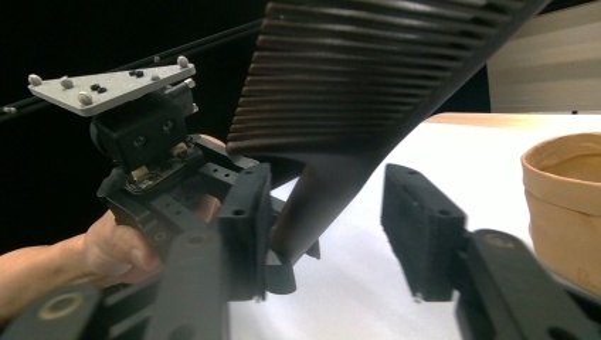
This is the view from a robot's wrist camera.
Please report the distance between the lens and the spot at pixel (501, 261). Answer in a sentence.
The depth of the spot at pixel (501, 261) is 0.061 metres.
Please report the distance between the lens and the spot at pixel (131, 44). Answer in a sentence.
The depth of the spot at pixel (131, 44) is 1.041 metres.
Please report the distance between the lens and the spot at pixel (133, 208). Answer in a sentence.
The depth of the spot at pixel (133, 208) is 0.164 metres.
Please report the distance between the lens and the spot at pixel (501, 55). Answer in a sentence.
The depth of the spot at pixel (501, 55) is 1.433 metres.
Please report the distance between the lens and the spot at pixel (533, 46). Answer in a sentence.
The depth of the spot at pixel (533, 46) is 1.307 metres.
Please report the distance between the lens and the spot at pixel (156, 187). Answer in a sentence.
The depth of the spot at pixel (156, 187) is 0.174 metres.
